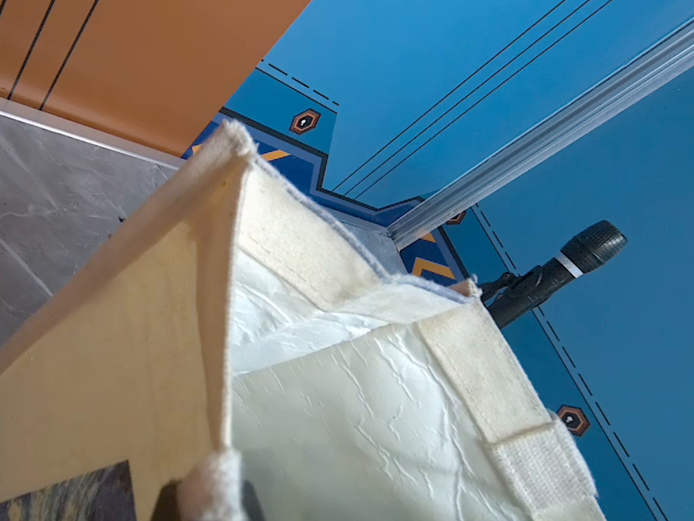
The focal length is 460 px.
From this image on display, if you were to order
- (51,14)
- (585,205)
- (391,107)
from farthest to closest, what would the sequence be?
(585,205), (391,107), (51,14)

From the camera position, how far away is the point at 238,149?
112mm

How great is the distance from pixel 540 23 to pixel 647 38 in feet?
0.784

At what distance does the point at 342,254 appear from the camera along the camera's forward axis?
0.545ft

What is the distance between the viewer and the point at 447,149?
928 millimetres

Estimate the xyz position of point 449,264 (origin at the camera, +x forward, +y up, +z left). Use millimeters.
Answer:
(1092, -6, -200)

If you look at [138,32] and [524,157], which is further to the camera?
[524,157]

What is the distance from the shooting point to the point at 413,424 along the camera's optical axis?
0.269 meters

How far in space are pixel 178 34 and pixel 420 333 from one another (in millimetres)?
399

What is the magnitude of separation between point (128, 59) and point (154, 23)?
0.050 meters

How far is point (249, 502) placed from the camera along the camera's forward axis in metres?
0.085

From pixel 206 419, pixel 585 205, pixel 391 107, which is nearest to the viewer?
pixel 206 419

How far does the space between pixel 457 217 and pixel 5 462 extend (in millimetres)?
1007

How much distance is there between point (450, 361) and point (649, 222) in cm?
81.2

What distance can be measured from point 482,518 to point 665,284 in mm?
779

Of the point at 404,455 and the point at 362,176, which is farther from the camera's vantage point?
the point at 362,176

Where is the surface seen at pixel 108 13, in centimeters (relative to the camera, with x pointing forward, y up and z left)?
(40.9, 23.2, 23.4)

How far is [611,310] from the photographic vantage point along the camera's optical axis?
3.137 feet

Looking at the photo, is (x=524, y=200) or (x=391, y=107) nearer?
(x=391, y=107)

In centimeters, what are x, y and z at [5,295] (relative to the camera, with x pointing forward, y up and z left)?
(30.9, -2.8, 26.8)

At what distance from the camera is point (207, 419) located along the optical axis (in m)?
0.097

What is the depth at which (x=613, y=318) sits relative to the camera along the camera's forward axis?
0.954 metres

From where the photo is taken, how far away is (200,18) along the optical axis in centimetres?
46.5
